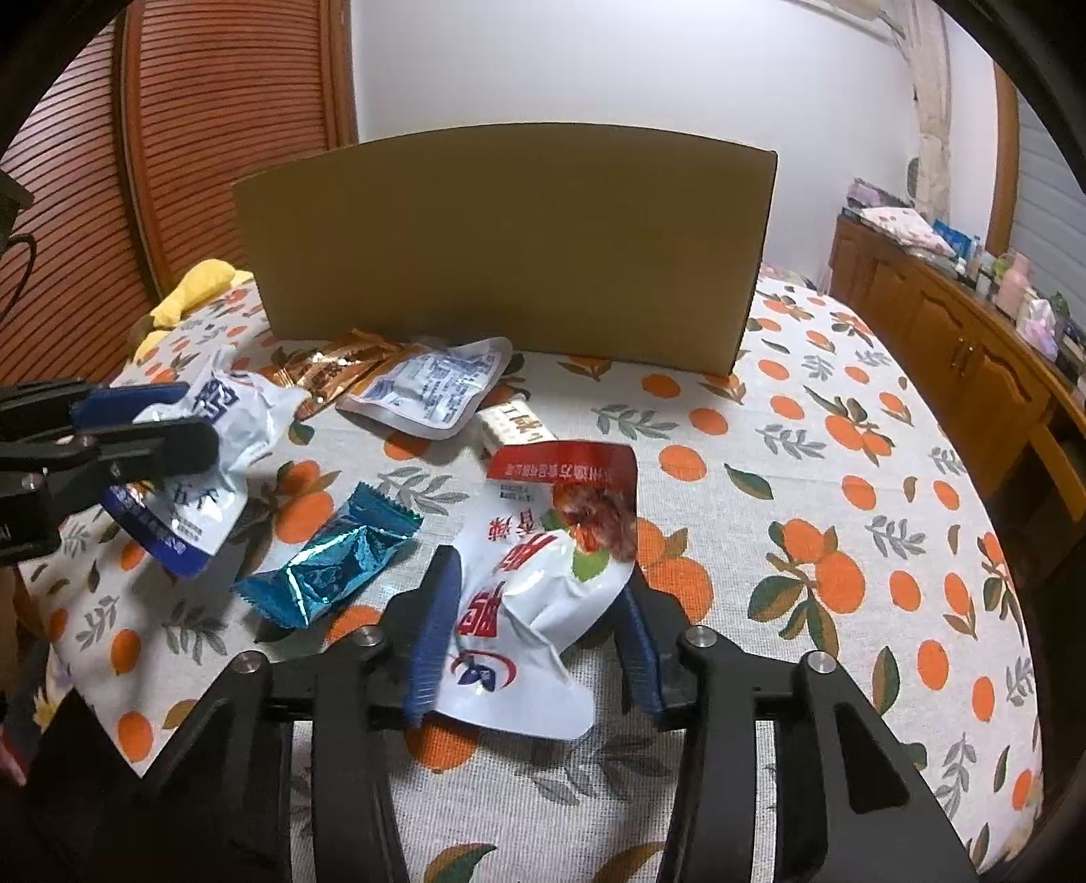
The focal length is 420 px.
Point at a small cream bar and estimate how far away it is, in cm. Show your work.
Position in the image: (516, 428)
Endpoints: (482, 434), (537, 417)
Apparent size = √((537 − 482)² + (434 − 417)²) = 58 px
True size ≈ 2.2 cm
Depth = focal length × true size ÷ apparent size = 420 × 2.2 ÷ 58 = 15.9 cm
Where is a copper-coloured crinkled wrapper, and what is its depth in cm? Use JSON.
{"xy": [333, 371], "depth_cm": 19.6}
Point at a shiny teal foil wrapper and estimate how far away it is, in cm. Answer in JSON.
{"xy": [330, 564], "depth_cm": 11.2}
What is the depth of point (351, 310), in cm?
22.6
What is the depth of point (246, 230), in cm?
19.3
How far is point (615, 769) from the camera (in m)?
0.082
